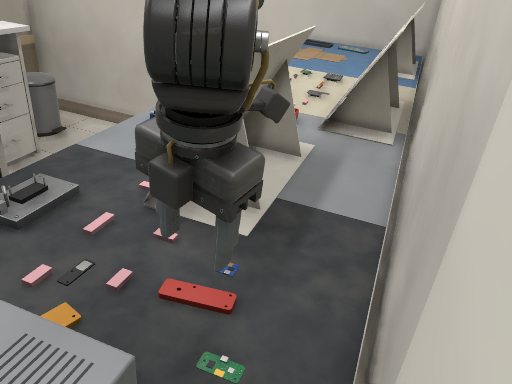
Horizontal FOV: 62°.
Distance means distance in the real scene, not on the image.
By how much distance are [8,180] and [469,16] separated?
0.744m

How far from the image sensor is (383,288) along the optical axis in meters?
0.646

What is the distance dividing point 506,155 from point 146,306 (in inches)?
18.82

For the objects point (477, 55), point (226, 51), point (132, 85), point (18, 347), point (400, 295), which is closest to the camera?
point (226, 51)

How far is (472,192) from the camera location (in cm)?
13.1

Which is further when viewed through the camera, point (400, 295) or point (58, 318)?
point (58, 318)

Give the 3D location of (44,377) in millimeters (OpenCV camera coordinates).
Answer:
(-153, 134, 305)

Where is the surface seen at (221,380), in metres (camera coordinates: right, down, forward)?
(-0.036, 0.194, 0.434)

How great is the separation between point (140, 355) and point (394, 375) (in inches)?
10.93

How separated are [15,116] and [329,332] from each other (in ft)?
7.907

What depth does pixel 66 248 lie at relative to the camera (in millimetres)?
596

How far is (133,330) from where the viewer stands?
48.0 centimetres

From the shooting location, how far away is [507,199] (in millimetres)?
93

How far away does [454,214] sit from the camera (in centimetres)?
22.6

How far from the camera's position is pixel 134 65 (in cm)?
288.5

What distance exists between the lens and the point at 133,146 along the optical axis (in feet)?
2.998

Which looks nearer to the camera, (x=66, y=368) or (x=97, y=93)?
(x=66, y=368)

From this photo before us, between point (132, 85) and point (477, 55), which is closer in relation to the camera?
point (477, 55)

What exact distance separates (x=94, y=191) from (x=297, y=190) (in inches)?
14.47

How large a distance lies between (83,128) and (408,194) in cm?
281.6

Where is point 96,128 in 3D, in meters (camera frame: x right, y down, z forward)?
(-1.146, -0.456, 3.031)

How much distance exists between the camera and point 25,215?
2.065 ft

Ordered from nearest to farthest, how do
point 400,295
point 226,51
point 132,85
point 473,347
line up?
1. point 473,347
2. point 226,51
3. point 400,295
4. point 132,85
